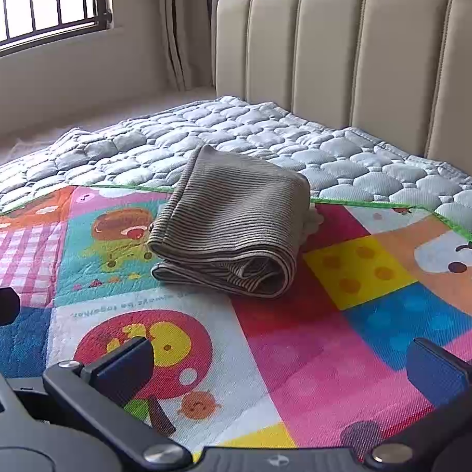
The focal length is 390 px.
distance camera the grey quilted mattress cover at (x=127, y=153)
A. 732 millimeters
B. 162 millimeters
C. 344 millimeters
A. 732 millimeters
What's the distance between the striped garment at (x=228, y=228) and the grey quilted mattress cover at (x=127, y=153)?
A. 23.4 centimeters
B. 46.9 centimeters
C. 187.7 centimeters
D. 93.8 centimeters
B. 46.9 centimeters
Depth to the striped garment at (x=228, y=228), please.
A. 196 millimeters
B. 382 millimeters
B. 382 millimeters
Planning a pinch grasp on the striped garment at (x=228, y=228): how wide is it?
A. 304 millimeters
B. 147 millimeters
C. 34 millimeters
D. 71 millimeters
B. 147 millimeters
